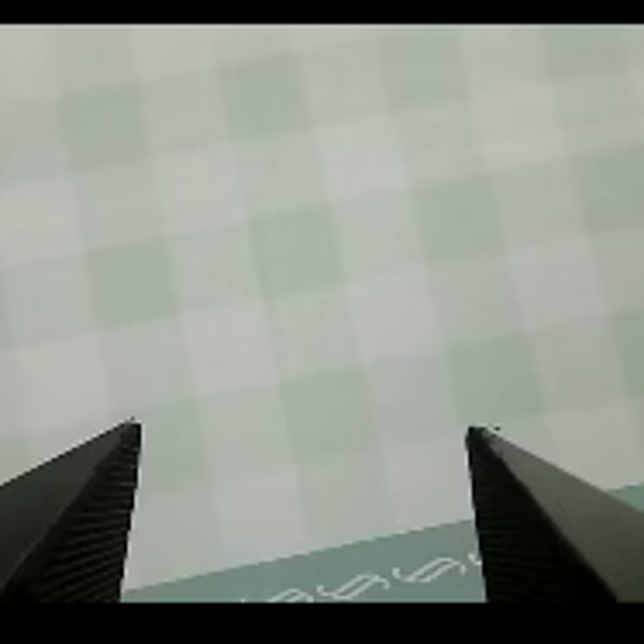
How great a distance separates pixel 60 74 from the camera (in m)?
0.39

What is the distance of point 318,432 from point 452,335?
7.6 centimetres

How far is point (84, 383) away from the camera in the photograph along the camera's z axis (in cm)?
37.6

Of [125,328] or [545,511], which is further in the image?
[125,328]

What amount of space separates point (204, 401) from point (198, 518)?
0.05m

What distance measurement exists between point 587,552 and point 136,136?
34.8 centimetres

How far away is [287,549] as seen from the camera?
367 mm

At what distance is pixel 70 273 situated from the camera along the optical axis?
382 millimetres

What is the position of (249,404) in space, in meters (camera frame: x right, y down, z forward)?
(-0.033, 0.038, 0.376)

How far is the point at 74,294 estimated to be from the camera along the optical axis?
381 millimetres

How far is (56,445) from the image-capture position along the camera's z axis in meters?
0.37

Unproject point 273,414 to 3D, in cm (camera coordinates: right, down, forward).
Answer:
(-2.2, 4.2, 37.5)

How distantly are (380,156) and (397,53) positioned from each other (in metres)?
0.05

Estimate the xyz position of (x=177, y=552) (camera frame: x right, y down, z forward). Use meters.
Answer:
(-0.064, 0.103, 0.367)

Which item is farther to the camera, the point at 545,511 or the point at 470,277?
the point at 470,277

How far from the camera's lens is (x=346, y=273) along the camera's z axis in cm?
38.4

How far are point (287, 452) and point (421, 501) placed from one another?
0.210 ft

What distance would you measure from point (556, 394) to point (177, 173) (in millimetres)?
203

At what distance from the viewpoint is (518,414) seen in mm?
377

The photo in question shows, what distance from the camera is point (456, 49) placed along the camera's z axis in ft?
1.31
